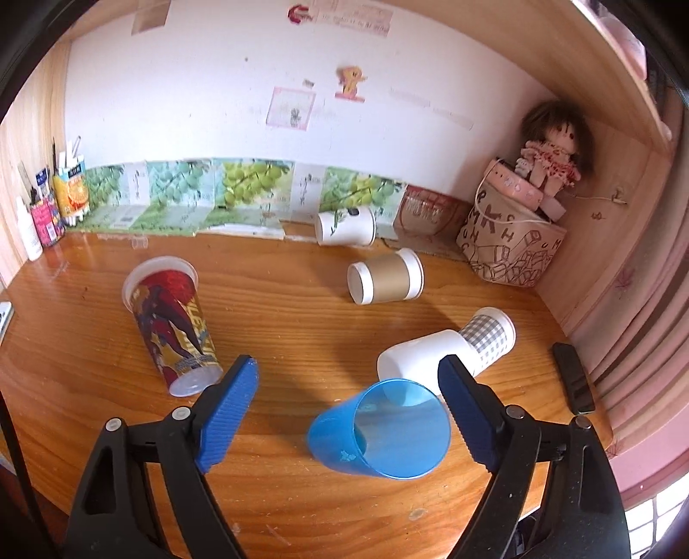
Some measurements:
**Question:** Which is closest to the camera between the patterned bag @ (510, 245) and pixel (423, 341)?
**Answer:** Of the patterned bag @ (510, 245) and pixel (423, 341), the camera is closer to pixel (423, 341).

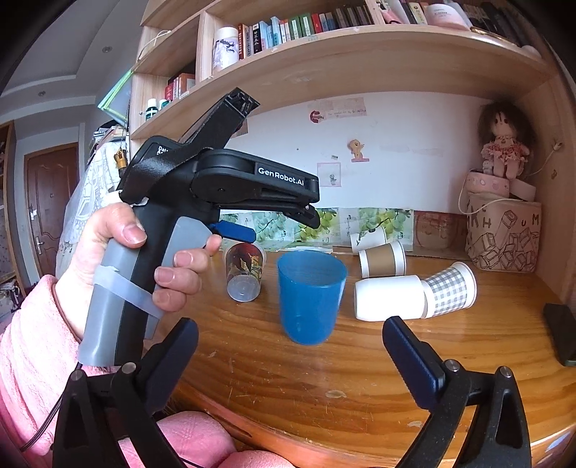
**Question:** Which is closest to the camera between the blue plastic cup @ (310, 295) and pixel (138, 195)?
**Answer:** Of the blue plastic cup @ (310, 295) and pixel (138, 195), the camera is closer to pixel (138, 195).

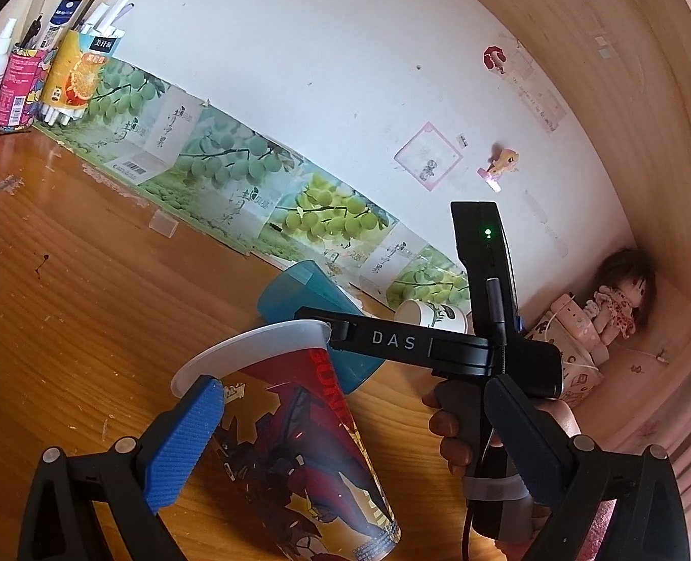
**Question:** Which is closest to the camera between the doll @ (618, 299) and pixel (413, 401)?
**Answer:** Of the doll @ (618, 299) and pixel (413, 401), the camera is closer to pixel (413, 401).

